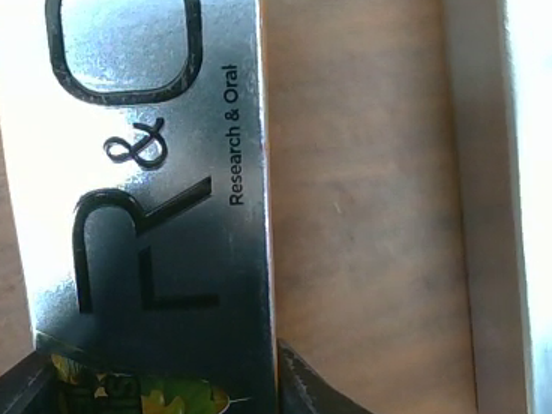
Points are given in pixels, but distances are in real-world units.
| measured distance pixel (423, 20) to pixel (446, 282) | 74 mm |
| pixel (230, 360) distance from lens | 107 mm |
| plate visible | no |
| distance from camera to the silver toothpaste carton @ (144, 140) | 99 mm |
